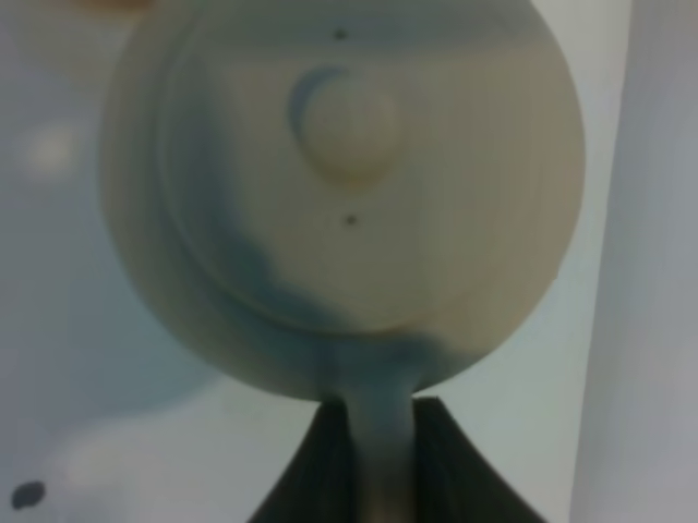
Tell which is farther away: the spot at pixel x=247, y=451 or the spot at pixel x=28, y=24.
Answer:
The spot at pixel x=247, y=451 lies farther out.
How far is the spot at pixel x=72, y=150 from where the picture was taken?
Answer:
Depth: 16.4 centimeters.
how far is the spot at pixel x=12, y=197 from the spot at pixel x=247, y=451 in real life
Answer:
About 12.4 centimeters apart.
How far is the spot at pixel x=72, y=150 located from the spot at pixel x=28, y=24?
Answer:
The distance is about 3.0 centimeters.
